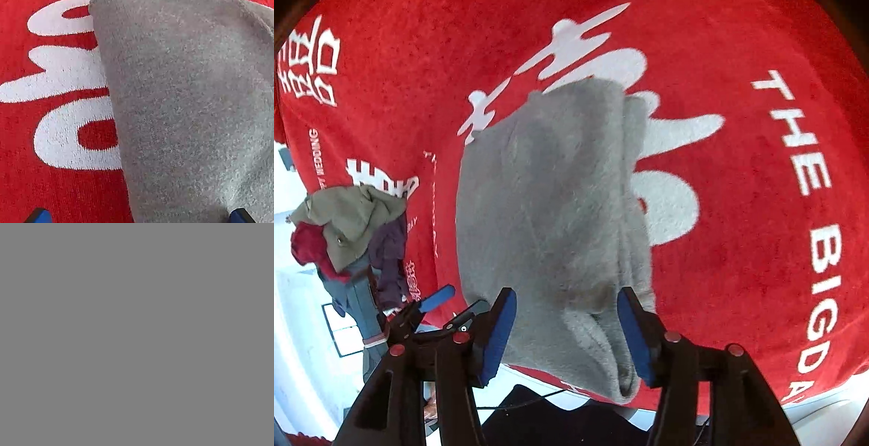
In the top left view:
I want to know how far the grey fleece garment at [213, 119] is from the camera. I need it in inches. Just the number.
4.7
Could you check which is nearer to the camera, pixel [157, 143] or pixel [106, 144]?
pixel [157, 143]
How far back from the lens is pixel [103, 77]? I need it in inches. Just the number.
7.0
